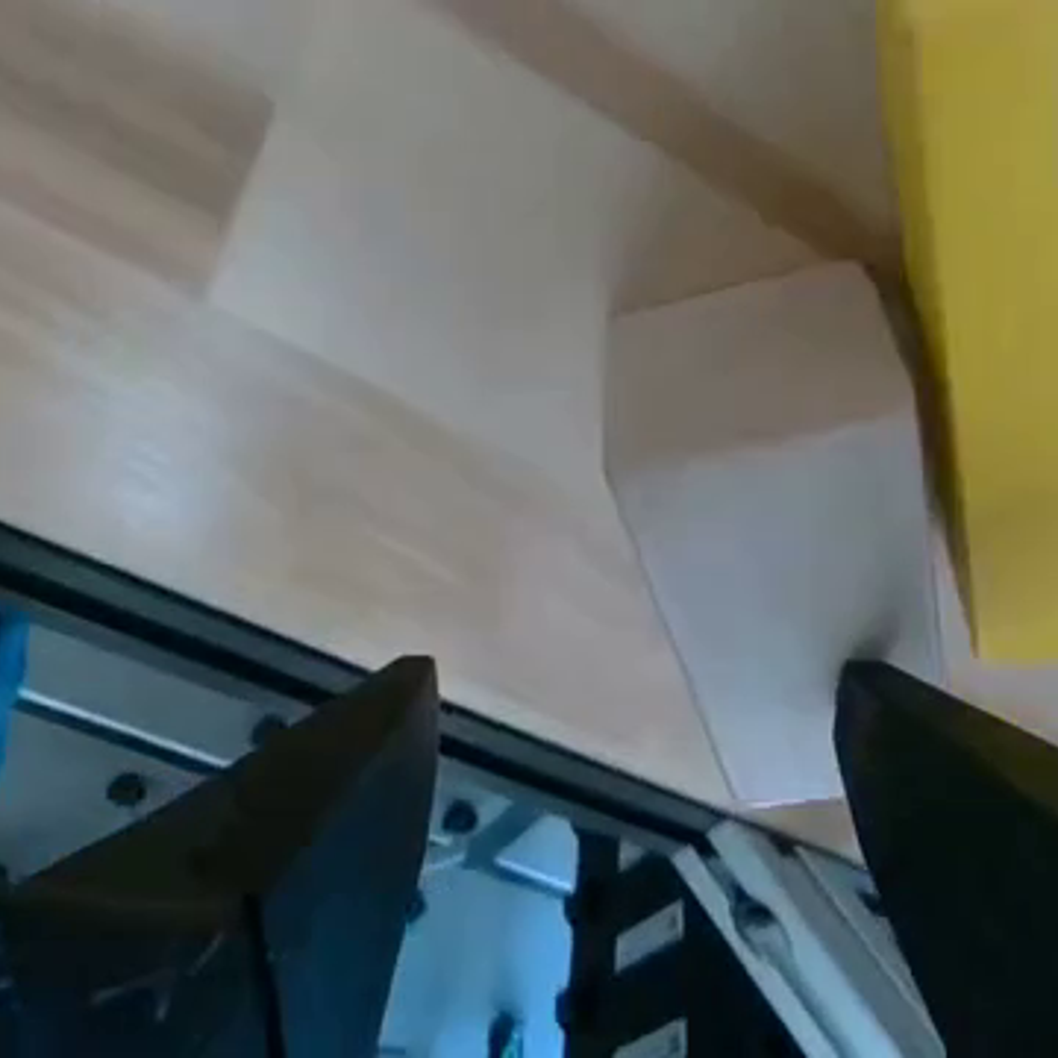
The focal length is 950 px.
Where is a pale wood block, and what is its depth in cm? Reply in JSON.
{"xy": [765, 474], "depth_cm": 8.3}
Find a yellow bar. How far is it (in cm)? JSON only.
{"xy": [1006, 72], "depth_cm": 6.0}
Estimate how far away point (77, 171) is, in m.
0.091
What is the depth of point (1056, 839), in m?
0.066
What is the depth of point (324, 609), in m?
0.133
